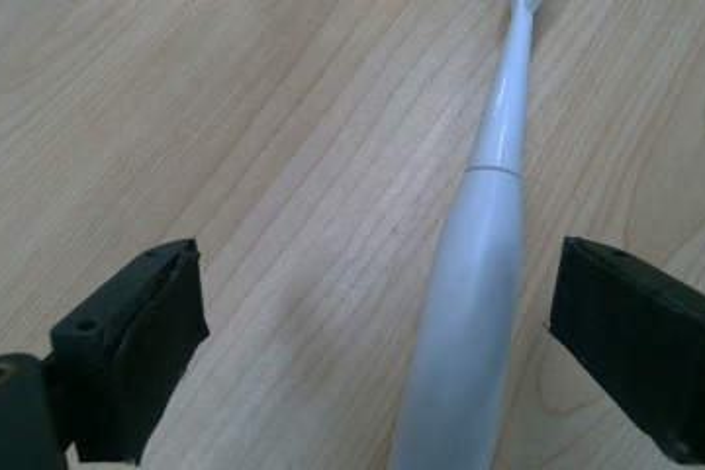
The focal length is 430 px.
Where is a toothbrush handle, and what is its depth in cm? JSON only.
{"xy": [474, 294], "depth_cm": 11.1}
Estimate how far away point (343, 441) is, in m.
0.13
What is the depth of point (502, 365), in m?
0.11
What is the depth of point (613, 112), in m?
0.14
